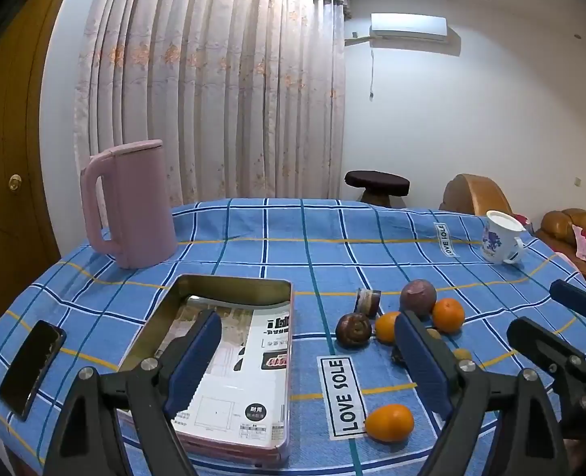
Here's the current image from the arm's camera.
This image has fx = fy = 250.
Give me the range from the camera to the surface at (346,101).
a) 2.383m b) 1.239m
a) 2.383m
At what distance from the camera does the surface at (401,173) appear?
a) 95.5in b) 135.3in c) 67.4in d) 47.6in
a) 95.5in
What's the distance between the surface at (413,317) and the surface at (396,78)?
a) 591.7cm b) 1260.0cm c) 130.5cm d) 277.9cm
d) 277.9cm
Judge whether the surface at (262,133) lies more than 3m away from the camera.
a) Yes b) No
b) No
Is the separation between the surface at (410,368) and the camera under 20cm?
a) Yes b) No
a) Yes
